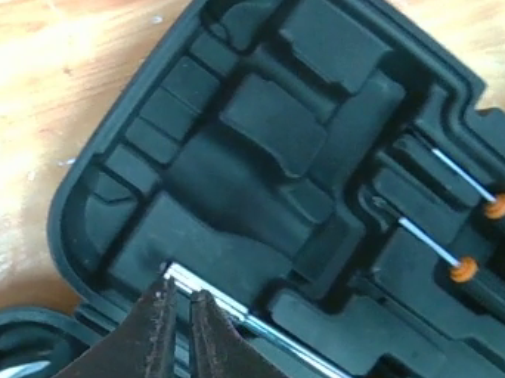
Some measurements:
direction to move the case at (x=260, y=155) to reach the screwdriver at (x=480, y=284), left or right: right
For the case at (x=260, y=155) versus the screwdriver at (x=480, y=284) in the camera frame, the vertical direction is up.
